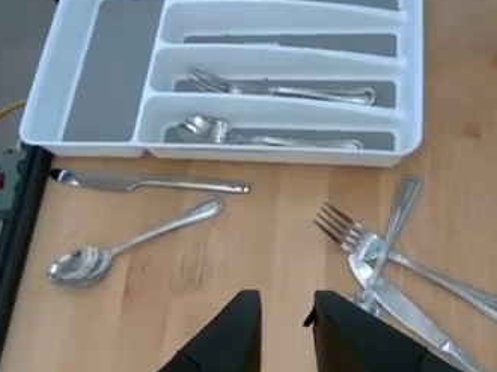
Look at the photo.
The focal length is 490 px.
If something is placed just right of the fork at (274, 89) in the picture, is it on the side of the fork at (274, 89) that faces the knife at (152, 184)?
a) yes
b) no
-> b
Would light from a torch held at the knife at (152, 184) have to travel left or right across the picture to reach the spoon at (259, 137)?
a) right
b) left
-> a
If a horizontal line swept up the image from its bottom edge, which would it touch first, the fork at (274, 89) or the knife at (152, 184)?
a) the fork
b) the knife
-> b
